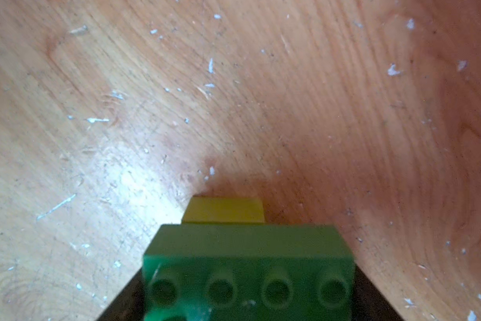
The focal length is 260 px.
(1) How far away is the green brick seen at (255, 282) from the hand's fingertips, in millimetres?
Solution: 27 millimetres
